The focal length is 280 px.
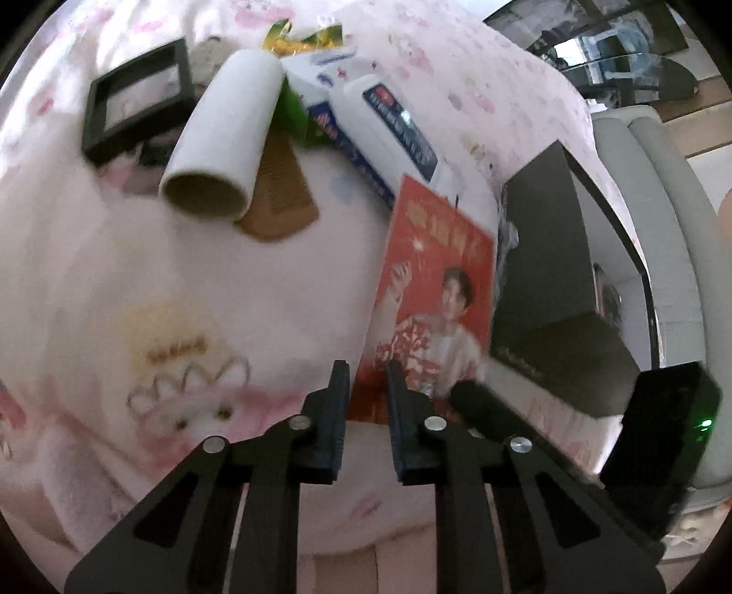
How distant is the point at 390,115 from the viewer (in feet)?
0.501

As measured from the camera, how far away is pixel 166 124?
98 millimetres

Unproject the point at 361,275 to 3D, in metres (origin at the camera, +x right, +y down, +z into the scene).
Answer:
(-0.001, -0.012, 0.154)

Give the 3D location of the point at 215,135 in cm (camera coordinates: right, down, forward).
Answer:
(-5.9, -6.5, 8.7)

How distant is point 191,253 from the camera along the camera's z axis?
0.354 ft

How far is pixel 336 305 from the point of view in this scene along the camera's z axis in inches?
5.60

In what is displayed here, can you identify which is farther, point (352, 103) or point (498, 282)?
point (498, 282)

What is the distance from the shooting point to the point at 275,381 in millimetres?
116

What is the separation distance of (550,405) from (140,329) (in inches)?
14.66

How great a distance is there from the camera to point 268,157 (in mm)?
135

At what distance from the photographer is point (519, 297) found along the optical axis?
0.205m

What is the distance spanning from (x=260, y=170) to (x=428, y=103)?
0.218 m

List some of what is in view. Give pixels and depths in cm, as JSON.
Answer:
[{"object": "blanket", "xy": [137, 283], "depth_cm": 8.8}, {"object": "black box", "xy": [548, 256], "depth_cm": 19.0}]

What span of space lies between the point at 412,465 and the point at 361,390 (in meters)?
0.064

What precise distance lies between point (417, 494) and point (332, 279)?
0.149 m

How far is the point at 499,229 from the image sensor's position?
270mm

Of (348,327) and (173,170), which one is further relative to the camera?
(348,327)

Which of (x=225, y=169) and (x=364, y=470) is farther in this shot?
(x=364, y=470)
